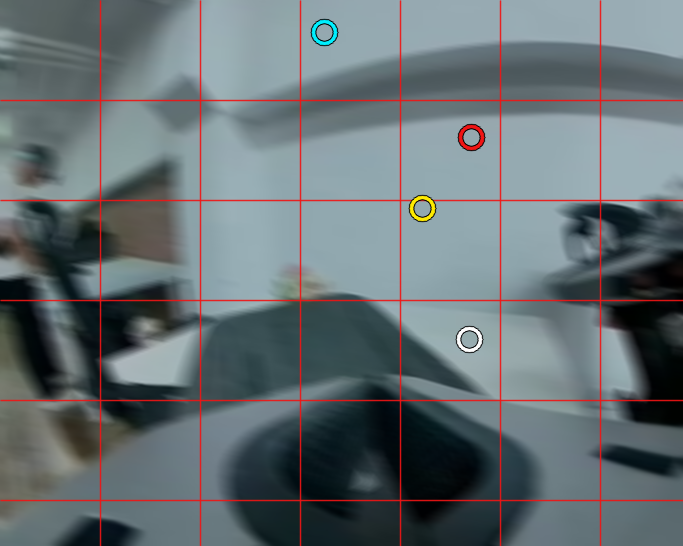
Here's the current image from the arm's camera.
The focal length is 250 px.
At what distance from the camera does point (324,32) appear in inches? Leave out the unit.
25.0
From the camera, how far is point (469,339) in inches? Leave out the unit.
18.5
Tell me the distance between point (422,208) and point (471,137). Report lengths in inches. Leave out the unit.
10.8
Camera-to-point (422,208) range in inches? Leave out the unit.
30.7
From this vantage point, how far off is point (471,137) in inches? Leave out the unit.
25.6
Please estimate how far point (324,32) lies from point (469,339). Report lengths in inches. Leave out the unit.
39.2
